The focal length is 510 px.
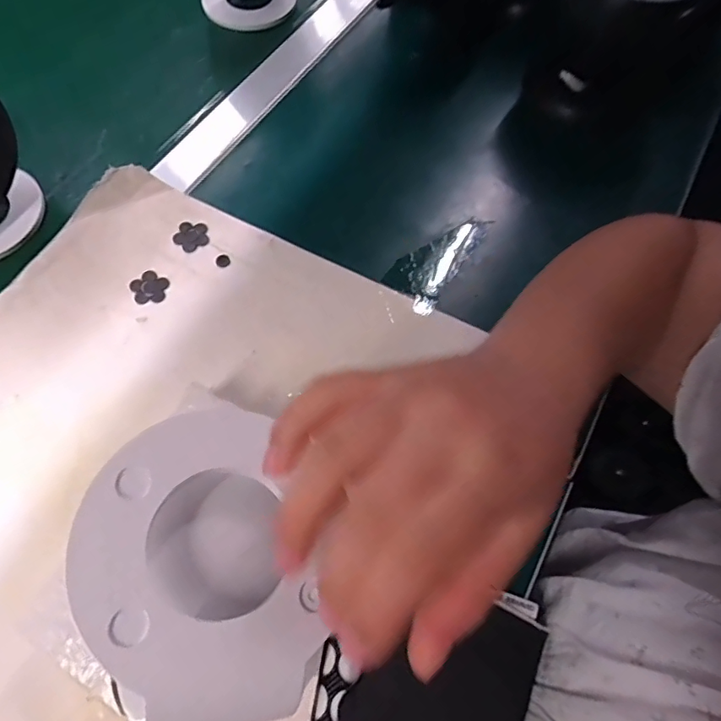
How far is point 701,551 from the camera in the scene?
233 mm

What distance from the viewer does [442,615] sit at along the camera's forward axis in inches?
6.32

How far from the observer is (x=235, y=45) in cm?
49.9

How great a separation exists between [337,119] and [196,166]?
14.0 cm

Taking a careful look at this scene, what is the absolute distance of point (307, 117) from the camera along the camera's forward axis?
468 mm

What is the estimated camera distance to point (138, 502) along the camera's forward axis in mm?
169

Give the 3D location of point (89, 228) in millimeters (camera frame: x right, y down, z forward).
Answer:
(-203, -99, 381)

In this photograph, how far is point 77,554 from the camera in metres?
0.154

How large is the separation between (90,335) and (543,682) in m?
0.353

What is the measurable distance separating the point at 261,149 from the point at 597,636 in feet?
1.387

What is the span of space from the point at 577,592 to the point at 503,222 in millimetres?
271

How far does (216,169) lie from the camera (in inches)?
16.82

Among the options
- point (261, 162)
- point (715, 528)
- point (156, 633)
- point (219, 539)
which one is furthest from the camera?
point (261, 162)

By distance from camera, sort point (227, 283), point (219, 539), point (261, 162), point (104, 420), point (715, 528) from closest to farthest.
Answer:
point (219, 539), point (715, 528), point (104, 420), point (227, 283), point (261, 162)

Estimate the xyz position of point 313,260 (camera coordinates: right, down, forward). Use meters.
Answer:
(-0.035, -0.075, 0.383)

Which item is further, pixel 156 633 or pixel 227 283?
pixel 227 283

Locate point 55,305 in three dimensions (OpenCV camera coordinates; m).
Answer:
(-0.215, -0.039, 0.359)

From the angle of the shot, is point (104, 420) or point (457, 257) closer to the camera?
point (104, 420)

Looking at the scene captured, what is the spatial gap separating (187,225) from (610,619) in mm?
373

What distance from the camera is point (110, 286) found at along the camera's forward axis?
36.7 cm

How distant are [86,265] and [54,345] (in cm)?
6.4

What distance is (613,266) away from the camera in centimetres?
30.3
